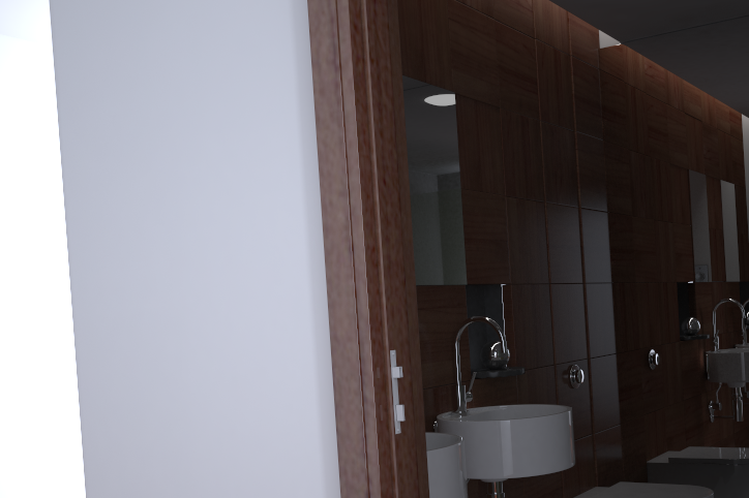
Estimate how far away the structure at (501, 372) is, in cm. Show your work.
Edge pixels: (472, 375), (524, 371)
Physical span ~ 18.1 cm
Span in the image = sqrt((524 - 472)**2 + (375 - 371)**2) = 52 px
Focal length ~ 920 px
Depth = focal length * physical span / span in the image = 920 * 18.1 / 52 = 320.2 cm
